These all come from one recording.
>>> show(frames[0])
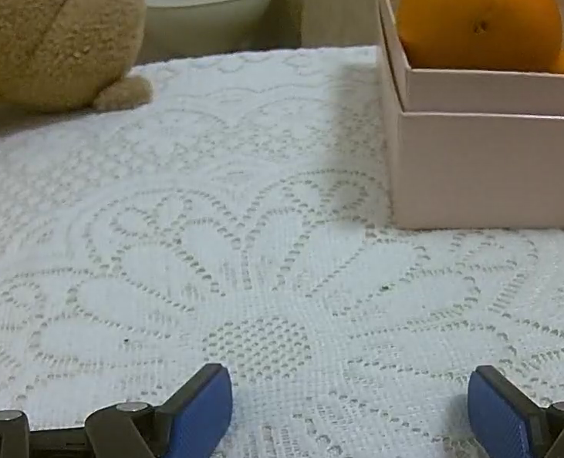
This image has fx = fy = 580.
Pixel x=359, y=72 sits 391 mm from the camera.
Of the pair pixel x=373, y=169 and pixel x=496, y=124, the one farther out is pixel x=373, y=169.
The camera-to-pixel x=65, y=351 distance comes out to 188 mm.
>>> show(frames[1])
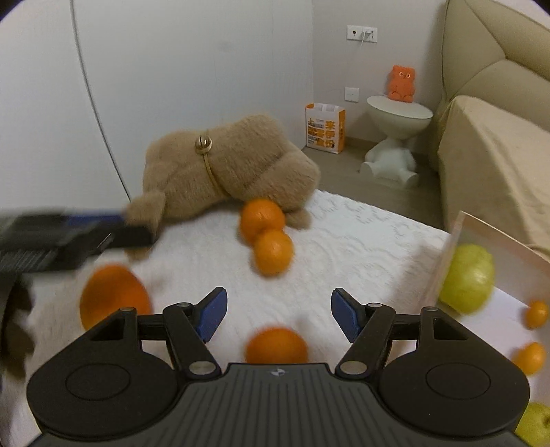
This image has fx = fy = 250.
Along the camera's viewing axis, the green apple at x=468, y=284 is 177 mm out.
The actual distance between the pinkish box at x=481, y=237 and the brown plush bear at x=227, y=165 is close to 276 mm.
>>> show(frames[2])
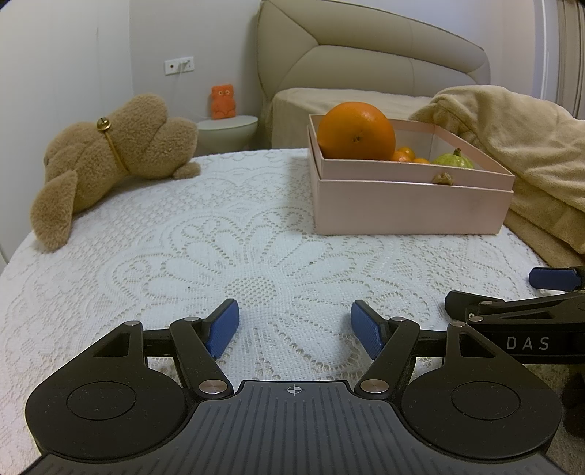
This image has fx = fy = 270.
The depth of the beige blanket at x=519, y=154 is 237 mm.
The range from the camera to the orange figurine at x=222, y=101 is 1474 mm.
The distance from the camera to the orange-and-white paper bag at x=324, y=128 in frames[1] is 1522 mm.
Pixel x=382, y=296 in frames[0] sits 204 mm from the camera.
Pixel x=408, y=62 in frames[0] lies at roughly 220 mm from the camera.
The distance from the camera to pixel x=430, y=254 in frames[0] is 221 mm.
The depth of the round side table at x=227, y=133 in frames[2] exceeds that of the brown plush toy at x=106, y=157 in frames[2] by 1066 mm.
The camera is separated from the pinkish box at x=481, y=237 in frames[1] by 204 mm.
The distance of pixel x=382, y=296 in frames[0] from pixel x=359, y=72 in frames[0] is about 231 mm.
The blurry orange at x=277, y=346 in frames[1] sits 170 mm from the camera.
